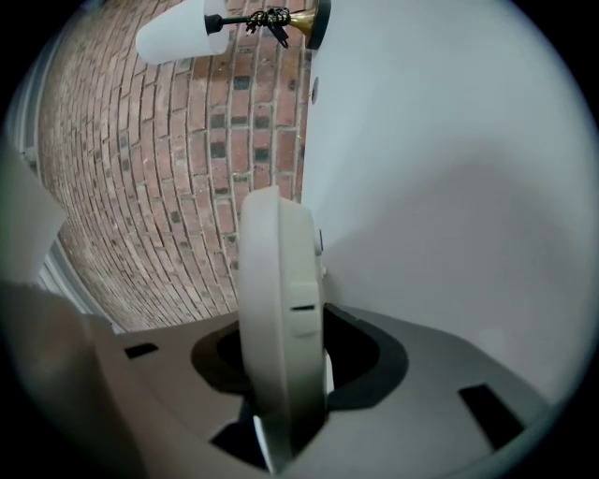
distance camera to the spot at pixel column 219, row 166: 32 cm
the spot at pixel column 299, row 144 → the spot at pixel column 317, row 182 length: 16 cm
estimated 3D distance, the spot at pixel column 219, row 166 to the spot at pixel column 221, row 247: 25 cm
